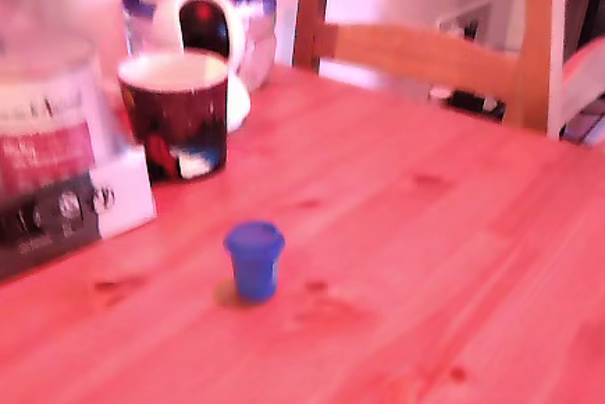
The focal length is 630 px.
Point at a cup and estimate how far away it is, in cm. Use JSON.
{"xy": [171, 89], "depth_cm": 44.9}
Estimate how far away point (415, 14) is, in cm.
118.3
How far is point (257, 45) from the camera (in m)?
0.633
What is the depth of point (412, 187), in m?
0.511
